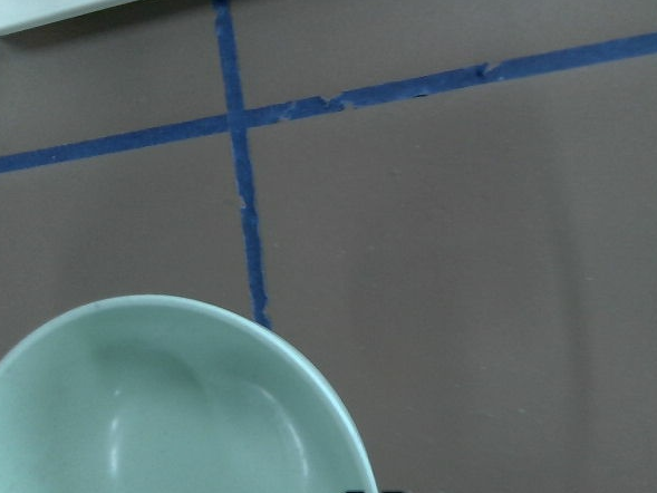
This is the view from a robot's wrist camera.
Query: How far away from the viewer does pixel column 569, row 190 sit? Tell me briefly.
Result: Seen from the camera, pixel column 569, row 190 lies at a depth of 246 millimetres.
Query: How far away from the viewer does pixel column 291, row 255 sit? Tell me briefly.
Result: Seen from the camera, pixel column 291, row 255 lies at a depth of 273 millimetres.
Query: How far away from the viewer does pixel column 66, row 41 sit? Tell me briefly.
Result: Seen from the camera, pixel column 66, row 41 lies at a depth of 303 millimetres.
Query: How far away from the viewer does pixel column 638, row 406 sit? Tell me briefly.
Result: Seen from the camera, pixel column 638, row 406 lies at a depth of 238 millimetres.
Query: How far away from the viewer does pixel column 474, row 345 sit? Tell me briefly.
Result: Seen from the camera, pixel column 474, row 345 lies at a depth of 254 millimetres.
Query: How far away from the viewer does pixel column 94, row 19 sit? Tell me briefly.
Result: Seen from the camera, pixel column 94, row 19 lies at a depth of 299 millimetres.
